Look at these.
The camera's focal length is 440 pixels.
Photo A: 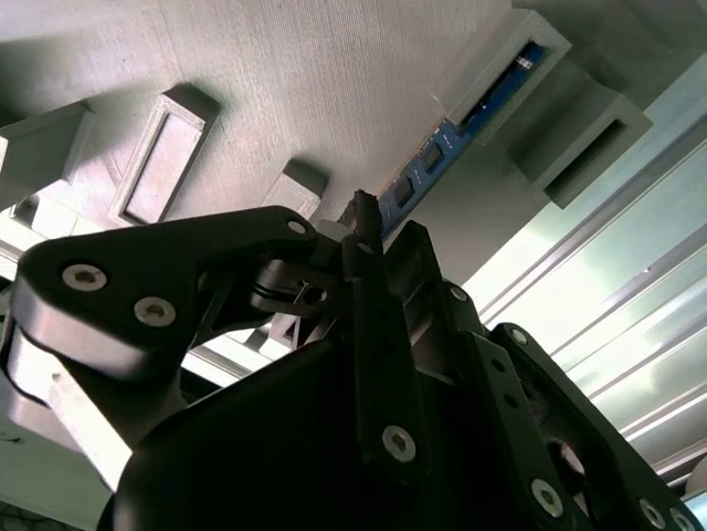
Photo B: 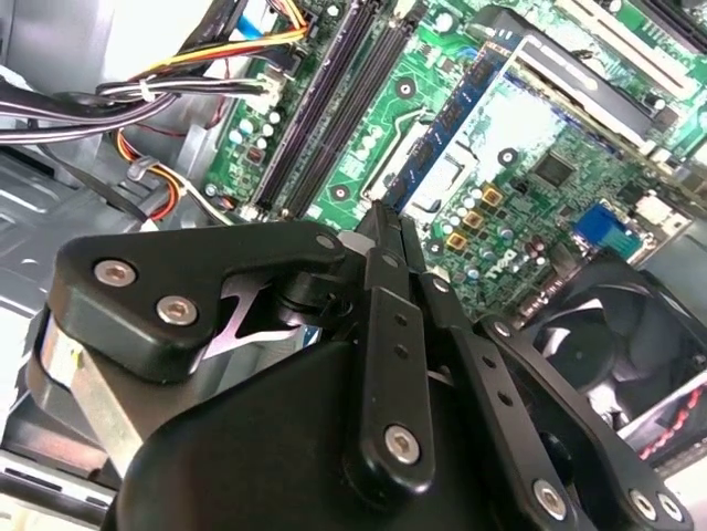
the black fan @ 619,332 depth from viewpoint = 21.2 centimetres.
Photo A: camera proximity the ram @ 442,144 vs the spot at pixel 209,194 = The ram @ 442,144.
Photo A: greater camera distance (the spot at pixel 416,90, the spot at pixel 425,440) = The spot at pixel 416,90.
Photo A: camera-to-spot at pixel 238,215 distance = 11.0 centimetres.
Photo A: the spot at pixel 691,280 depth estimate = 18.9 centimetres.
